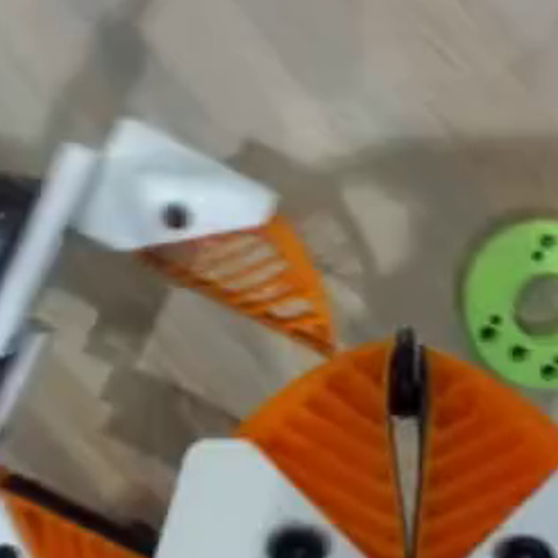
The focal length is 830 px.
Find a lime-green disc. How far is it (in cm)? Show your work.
Pixel: (547, 302)
Edges: (546, 221), (546, 386)
Apparent size = 386 - 221 = 165 px
Actual size ~ 9.3 cm
Depth = focal length * actual size / apparent size = 830 * 9.3 / 165 = 46.8 cm
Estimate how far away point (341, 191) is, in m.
0.439
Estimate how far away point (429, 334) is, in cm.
45.8
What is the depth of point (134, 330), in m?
0.457
